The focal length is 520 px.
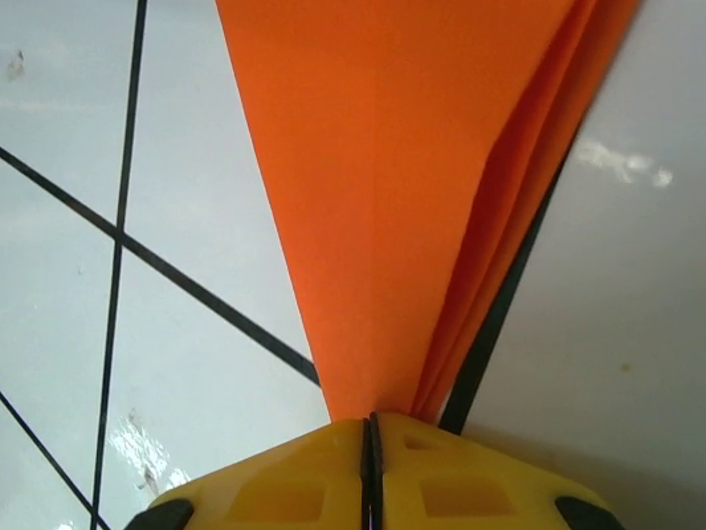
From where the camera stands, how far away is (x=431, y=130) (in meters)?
0.079

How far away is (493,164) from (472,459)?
4.1cm

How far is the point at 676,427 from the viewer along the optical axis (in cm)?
6.6

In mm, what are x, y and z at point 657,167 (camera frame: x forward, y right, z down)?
(62, 37, -12)

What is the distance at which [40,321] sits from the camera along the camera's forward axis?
17.7 centimetres

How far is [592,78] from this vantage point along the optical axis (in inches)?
2.51

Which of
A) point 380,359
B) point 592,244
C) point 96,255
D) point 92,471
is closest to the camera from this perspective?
point 592,244

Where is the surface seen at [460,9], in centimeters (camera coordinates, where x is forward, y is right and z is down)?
(7.2, 1.5, -3.6)

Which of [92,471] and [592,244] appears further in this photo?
[92,471]

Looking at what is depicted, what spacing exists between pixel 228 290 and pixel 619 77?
8.4cm

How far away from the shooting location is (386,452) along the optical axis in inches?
2.98

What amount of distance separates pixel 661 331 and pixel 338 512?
4.6 centimetres

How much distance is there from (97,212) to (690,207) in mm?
138

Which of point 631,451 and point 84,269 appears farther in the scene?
point 84,269

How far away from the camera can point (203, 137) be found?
112 mm

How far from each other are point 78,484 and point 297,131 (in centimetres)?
15.2

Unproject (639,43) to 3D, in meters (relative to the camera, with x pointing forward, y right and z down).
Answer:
(0.061, 0.034, -0.027)

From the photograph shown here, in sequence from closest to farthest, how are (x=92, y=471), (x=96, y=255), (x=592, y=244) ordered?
(x=592, y=244)
(x=96, y=255)
(x=92, y=471)

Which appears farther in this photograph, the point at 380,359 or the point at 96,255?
the point at 96,255

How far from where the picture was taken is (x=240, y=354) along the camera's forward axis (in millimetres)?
116

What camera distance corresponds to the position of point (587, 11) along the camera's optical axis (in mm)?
63

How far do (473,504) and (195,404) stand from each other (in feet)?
0.263

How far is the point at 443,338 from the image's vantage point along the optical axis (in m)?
0.084
